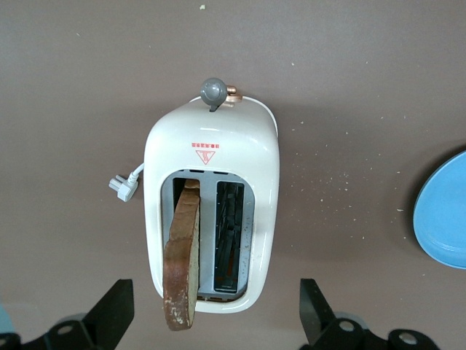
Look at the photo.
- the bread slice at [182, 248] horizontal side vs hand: left
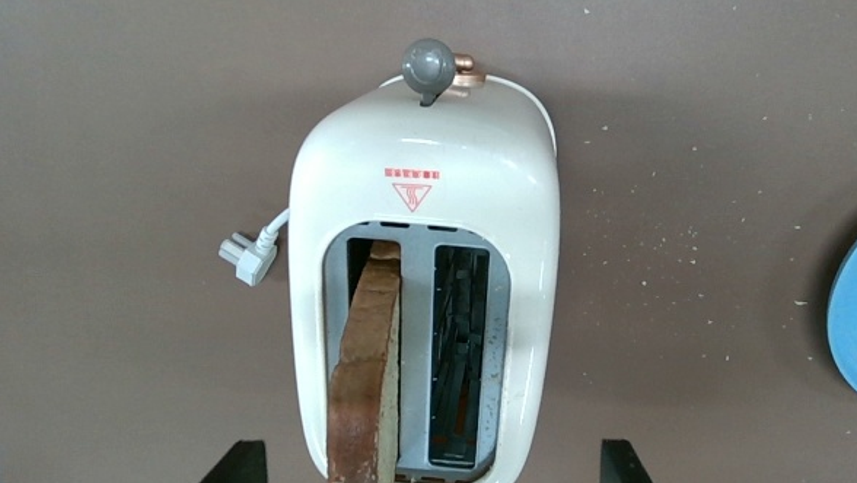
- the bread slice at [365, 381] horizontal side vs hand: left
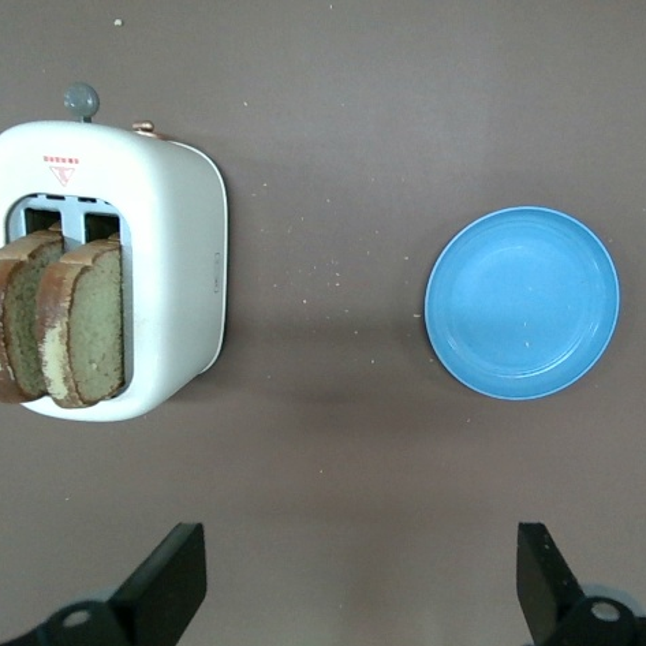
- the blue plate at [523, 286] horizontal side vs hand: right
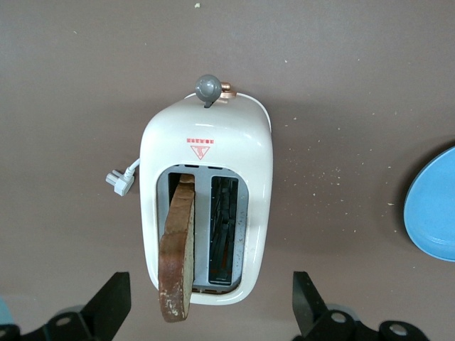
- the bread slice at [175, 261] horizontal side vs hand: left
